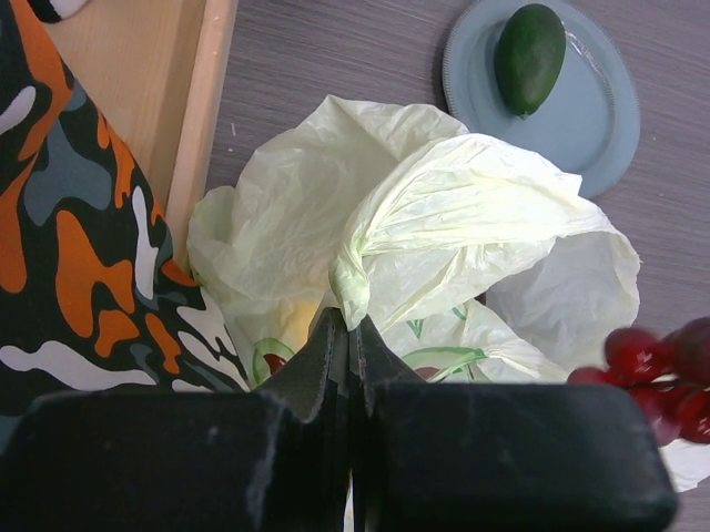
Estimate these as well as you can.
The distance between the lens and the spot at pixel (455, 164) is 154 millimeters.
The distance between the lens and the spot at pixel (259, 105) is 355 millimeters.
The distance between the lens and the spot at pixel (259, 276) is 238 millimeters.
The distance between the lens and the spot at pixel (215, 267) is 249 millimeters.
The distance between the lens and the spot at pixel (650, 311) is 431 millimeters.
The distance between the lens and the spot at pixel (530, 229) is 167 millimeters.
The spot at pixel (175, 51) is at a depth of 336 millimeters.
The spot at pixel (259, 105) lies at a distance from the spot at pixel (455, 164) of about 251 millimeters.
